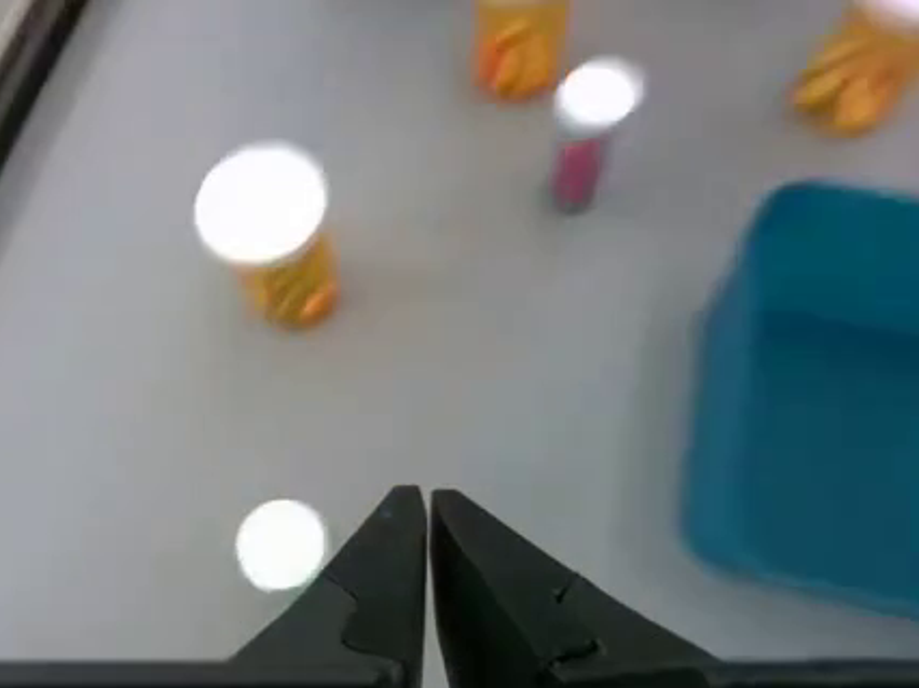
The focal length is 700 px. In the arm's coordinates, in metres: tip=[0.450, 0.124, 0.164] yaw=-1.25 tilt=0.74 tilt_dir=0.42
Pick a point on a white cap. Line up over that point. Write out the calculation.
White cap: pixel (264, 193)
Spot straight below the gripper: (436, 606)
Offset right in the image ≈ -0.051 m
Offset up in the image ≈ 0.126 m
Image right, in the arm's axes = (cos(yaw), sin(yaw)) = (cos(-1.25), sin(-1.25)) = (0.315, -0.949)
Image up, in the arm's axes = (-sin(yaw), cos(yaw)) = (0.949, 0.315)
Move = offset right × image right + offset up × image up = -0.051 × (0.315, -0.949) + 0.126 × (0.949, 0.315) = (0.104, 0.088) m
Target = tip + move = (0.450, 0.124) + (0.104, 0.088) = (0.554, 0.212) m
Distance to move = √(0.104² + 0.088²) = 0.136 m
Lined up already (within 0.02 m)? 0.136 ≥ 0.02, so no
